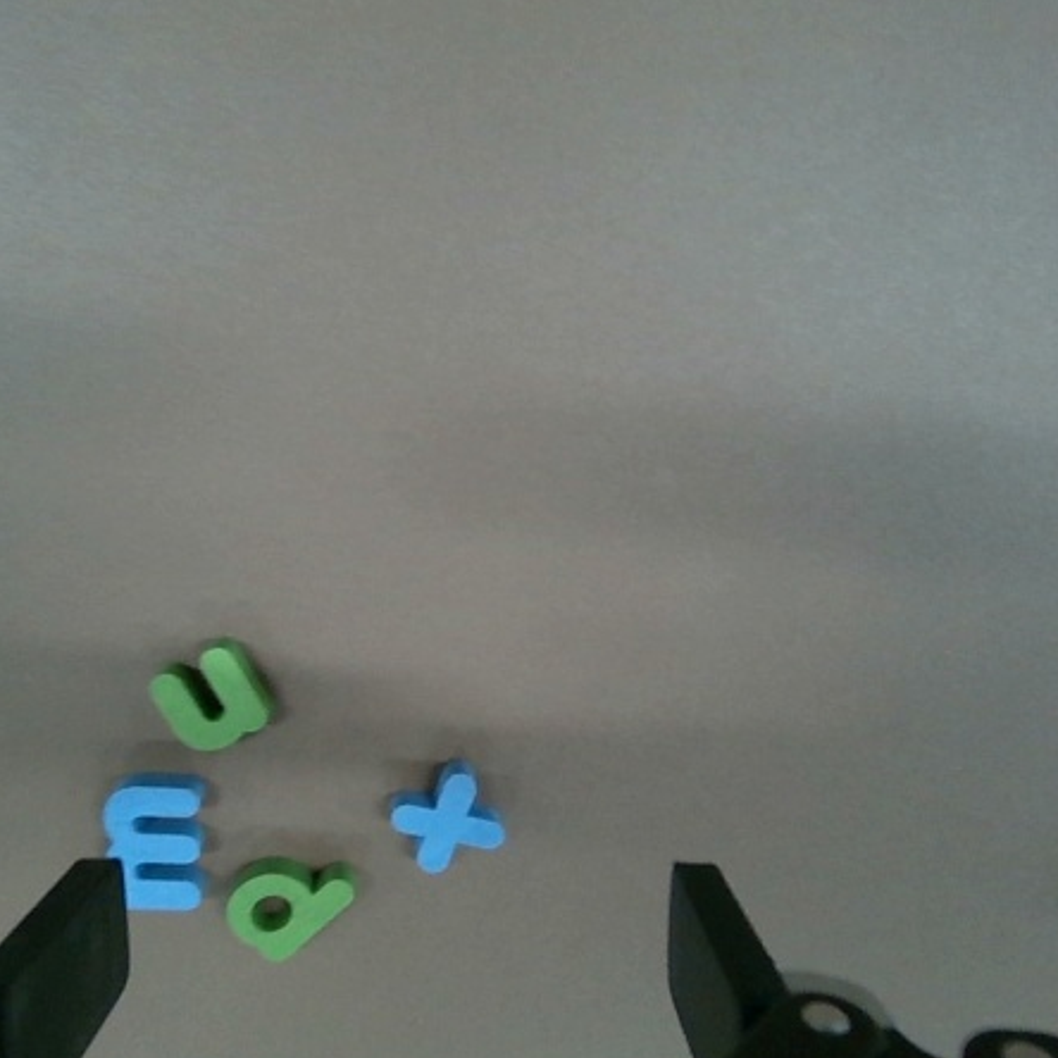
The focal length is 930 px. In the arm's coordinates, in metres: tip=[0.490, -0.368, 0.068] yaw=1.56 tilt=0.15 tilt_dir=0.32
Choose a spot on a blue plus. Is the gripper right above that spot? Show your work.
Blue plus: pixel (451, 820)
Spot straight below the gripper: (400, 735)
Offset right in the image ~ 0.012 m
Offset up in the image ~ -0.021 m
Image right, in the arm's axes = (cos(yaw), sin(yaw)) = (cos(1.56), sin(1.56)) = (0.011, 1.000)
Image up, in the arm's axes = (-sin(yaw), cos(yaw)) = (-1.000, 0.011)
Move = offset right * image right + offset up * image up = 0.012 * (0.011, 1.000) + (-0.021) * (-1.000, 0.011) = (0.021, 0.012) m
Goal = tip + move = (0.490, -0.368) + (0.021, 0.012) = (0.511, -0.356) m
Length of the move = sqrt(0.021**2 + 0.012**2) = 0.024 m
Lined up (within 0.02 m)? 0.024 >= 0.02, so no
